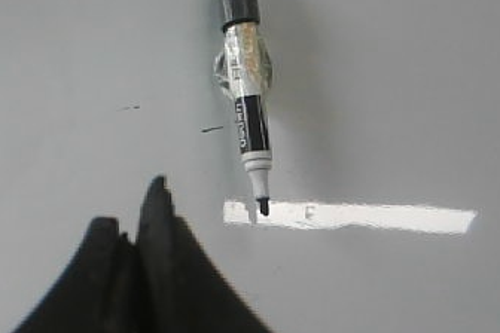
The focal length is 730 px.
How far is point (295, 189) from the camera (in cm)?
37.8
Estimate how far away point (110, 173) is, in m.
0.382
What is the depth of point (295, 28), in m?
0.397
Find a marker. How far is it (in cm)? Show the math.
Pixel: (244, 67)
Edge pixels: (220, 83), (270, 83)
Size in the image = 270 - 220 = 50 px
True size ≈ 2.6 cm
Depth = focal length · true size / size in the image = 730 · 2.6 / 50 = 38.0 cm
